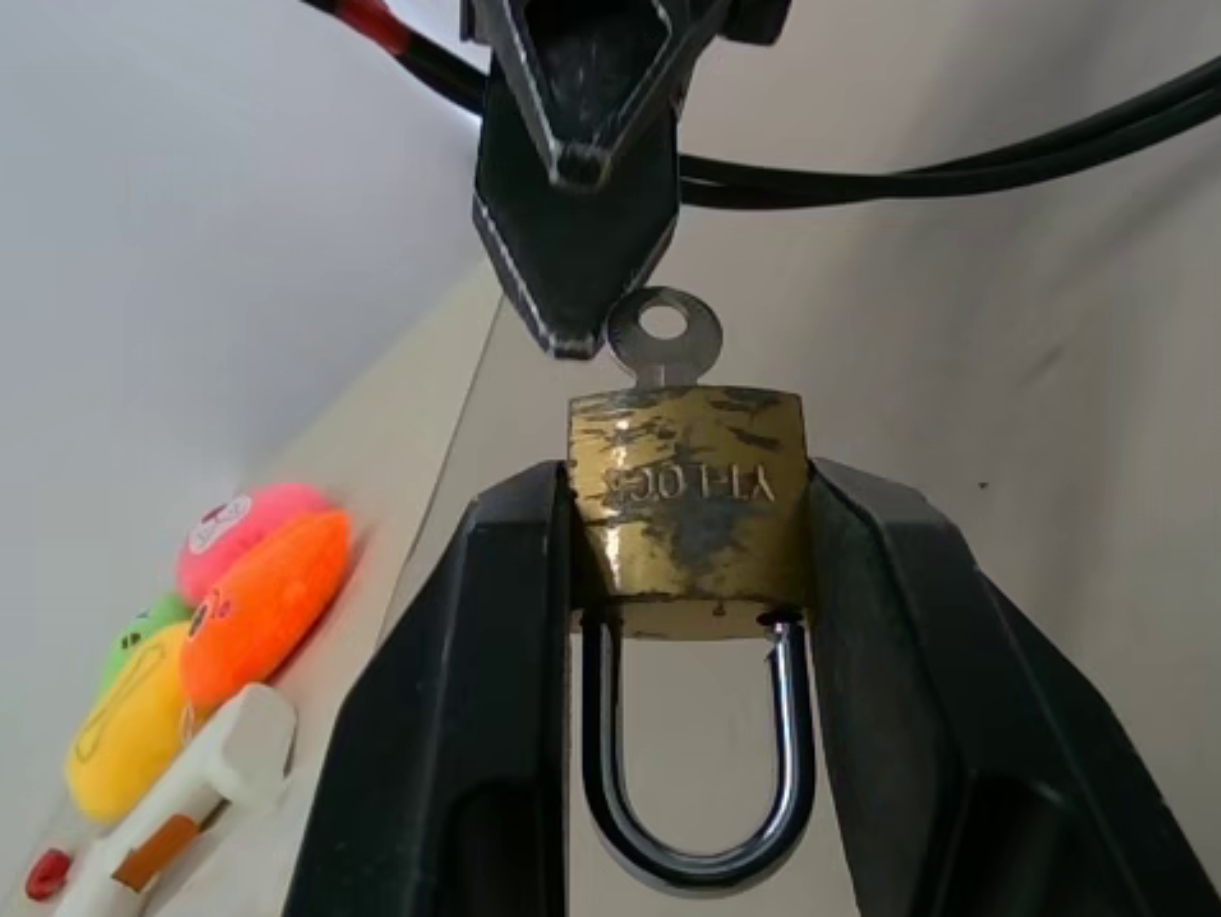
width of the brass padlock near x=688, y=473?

0.9 inches.

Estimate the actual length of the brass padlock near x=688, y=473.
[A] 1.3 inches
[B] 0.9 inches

[A] 1.3 inches

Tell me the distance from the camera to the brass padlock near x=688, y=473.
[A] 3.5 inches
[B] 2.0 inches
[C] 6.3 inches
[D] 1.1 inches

[A] 3.5 inches

